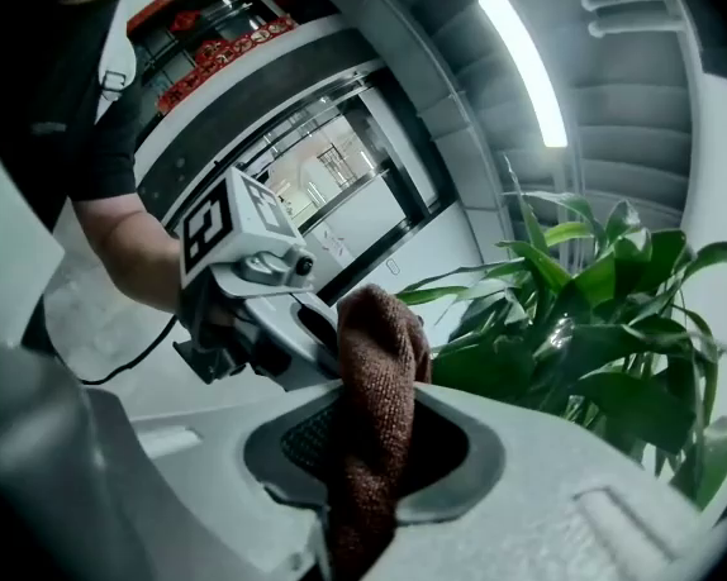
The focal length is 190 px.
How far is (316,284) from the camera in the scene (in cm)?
262.7

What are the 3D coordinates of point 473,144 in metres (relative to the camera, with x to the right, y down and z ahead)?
(1.021, -1.392, 1.360)

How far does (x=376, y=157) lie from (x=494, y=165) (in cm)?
148.0

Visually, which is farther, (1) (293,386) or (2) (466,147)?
(2) (466,147)

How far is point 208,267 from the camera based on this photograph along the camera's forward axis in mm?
97

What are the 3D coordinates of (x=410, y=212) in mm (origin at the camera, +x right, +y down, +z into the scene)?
(675, -1135, 2560)

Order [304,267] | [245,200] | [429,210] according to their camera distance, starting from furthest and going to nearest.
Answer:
[429,210]
[304,267]
[245,200]

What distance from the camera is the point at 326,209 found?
2.27m

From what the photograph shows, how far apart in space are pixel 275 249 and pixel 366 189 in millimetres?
2529

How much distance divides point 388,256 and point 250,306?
8.236 ft

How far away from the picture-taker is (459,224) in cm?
264.7

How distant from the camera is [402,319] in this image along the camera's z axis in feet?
0.29

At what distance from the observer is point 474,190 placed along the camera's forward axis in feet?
5.94

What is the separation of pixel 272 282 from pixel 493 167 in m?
2.32

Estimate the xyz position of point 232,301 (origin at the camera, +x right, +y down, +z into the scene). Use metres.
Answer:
(-0.079, 0.007, 0.105)

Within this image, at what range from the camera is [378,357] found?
0.274ft

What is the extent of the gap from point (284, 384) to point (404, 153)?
9.829 ft

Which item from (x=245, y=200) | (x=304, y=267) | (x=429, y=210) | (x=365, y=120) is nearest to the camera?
(x=245, y=200)

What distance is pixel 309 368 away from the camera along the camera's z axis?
0.350 feet

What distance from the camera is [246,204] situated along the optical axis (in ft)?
0.36

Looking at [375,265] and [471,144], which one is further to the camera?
[375,265]

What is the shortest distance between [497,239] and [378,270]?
5.393 feet

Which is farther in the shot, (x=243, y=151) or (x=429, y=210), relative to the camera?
(x=429, y=210)
